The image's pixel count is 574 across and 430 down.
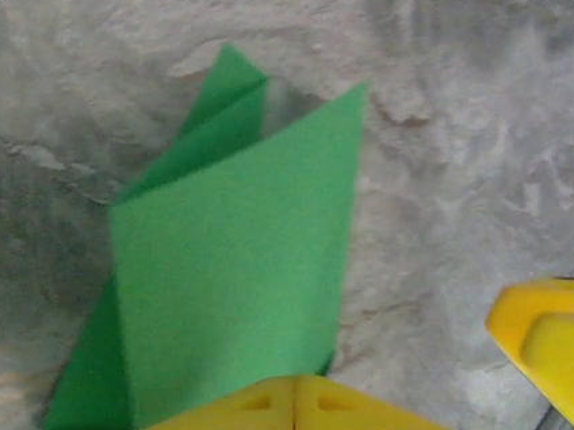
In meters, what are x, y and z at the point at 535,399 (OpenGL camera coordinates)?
(0.186, -0.139, -0.399)

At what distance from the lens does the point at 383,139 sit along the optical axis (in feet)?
0.611

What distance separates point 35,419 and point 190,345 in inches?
1.37

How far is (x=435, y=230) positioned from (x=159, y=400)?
0.146 metres

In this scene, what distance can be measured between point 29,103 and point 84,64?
14 mm

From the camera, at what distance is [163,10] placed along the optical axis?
0.374 ft

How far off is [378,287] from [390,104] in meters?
0.068

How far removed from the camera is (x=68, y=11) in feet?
0.326

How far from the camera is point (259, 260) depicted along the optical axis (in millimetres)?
134

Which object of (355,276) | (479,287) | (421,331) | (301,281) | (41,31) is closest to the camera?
(41,31)

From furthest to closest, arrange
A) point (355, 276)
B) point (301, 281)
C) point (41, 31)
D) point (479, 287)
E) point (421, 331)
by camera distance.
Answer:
point (479, 287) > point (421, 331) > point (355, 276) > point (301, 281) > point (41, 31)

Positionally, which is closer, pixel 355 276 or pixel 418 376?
pixel 355 276

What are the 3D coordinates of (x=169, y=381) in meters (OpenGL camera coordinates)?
(-0.027, -0.038, -0.121)

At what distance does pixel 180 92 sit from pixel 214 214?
0.029 m

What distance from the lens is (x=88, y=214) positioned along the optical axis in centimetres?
11.0

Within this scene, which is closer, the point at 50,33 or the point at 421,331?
the point at 50,33

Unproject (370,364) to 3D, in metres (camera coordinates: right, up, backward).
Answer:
(0.032, -0.058, -0.206)

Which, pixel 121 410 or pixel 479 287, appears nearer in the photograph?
pixel 121 410

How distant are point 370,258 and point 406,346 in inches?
2.21

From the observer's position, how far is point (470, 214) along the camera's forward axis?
0.252 meters

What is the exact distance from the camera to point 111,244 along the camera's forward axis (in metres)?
0.114

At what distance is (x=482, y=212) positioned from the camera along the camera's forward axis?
0.864 feet

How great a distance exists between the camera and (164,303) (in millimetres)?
117
